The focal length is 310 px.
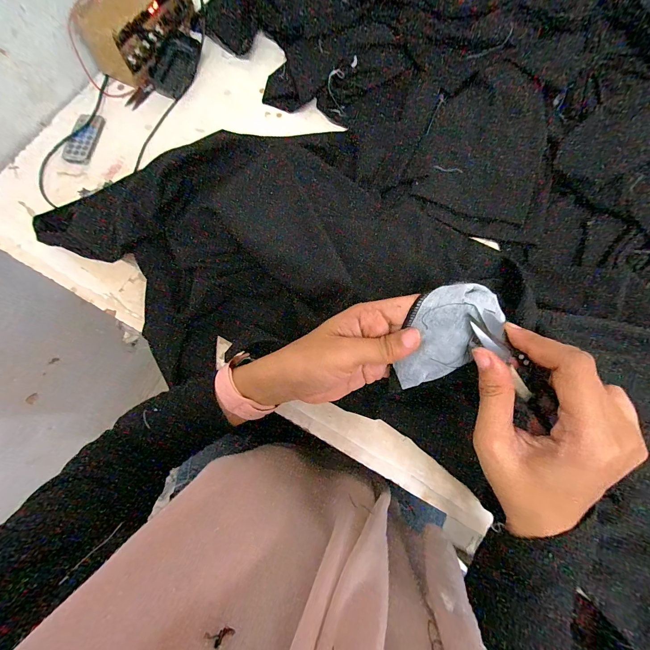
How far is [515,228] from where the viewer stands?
0.42 meters

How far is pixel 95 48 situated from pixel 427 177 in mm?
512

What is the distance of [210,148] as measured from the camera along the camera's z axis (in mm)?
350

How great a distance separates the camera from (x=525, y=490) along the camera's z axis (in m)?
0.18

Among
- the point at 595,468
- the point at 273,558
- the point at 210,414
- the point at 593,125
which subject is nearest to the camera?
the point at 595,468

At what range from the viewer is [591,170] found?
403 mm

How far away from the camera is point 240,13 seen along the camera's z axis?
489mm

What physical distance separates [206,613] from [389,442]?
0.27 meters

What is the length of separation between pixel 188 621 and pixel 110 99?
642 millimetres

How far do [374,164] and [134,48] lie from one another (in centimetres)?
40.2

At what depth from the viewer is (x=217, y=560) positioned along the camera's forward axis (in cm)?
16.2

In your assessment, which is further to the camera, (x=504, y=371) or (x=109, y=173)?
(x=109, y=173)

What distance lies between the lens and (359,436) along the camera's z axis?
0.38m

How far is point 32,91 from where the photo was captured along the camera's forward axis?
1.495 ft

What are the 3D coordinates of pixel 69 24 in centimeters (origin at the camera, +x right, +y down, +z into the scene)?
(-35.5, -41.8, 43.5)

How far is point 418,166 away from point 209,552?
480 millimetres

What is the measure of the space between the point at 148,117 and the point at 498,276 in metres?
0.57

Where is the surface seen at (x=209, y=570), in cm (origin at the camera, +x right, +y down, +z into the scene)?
(-5.8, 12.3, 15.6)

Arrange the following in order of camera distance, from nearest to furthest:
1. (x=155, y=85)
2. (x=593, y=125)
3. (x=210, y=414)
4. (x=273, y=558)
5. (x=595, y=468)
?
(x=595, y=468), (x=273, y=558), (x=210, y=414), (x=593, y=125), (x=155, y=85)

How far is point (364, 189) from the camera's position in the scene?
0.42 meters

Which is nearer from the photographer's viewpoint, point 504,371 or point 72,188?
point 504,371

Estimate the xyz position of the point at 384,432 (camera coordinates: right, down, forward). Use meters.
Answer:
(0.073, 0.132, 0.381)
